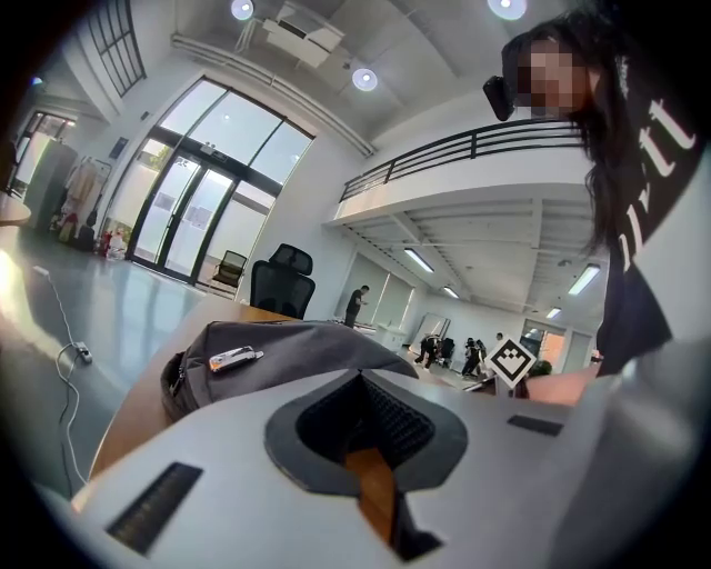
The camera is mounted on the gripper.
<question>what's the real distance the backpack at [277, 348] to point [247, 175]
(in centimetres)</question>
<answer>436 cm</answer>
<question>Now find how far point [420, 136] is from point [211, 276]. (in centimetres)</question>
<answer>515 cm</answer>
<question>Tell me the distance from the camera to the backpack at [277, 348]. (in centimetres)</question>
<answer>25 cm</answer>
